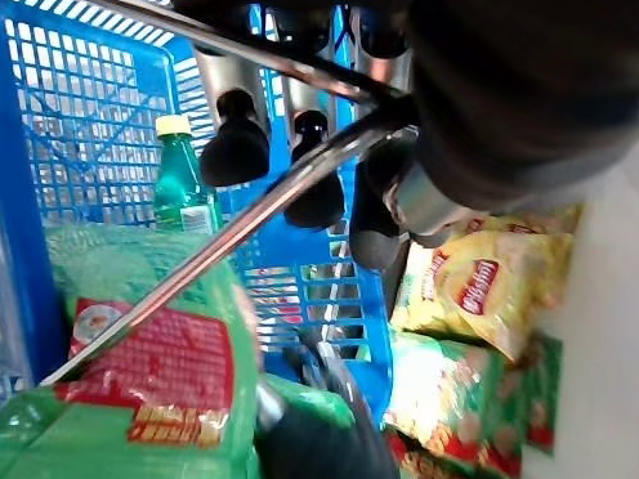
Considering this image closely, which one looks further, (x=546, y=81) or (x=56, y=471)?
(x=56, y=471)

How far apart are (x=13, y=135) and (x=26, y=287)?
65 mm

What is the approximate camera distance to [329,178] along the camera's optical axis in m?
0.133

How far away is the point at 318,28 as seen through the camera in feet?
0.370

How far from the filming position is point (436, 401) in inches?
23.64

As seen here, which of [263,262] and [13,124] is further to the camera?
[263,262]

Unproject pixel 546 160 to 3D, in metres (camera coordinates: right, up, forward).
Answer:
(0.039, 0.013, 0.069)

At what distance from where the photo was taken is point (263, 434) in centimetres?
18.1

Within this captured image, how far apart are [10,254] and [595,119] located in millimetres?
198

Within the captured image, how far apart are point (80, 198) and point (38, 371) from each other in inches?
9.49

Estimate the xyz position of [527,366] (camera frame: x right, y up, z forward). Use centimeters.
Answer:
(29.7, -18.1, 58.1)

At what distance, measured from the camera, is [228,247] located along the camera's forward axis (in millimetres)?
108

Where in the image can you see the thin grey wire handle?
(155,19)

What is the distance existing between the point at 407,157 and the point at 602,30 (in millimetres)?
53

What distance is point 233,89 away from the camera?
0.393ft

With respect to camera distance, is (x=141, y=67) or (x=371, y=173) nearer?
(x=371, y=173)

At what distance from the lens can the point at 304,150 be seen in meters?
0.143

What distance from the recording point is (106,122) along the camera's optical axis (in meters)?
0.381

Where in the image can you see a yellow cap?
[173, 126]
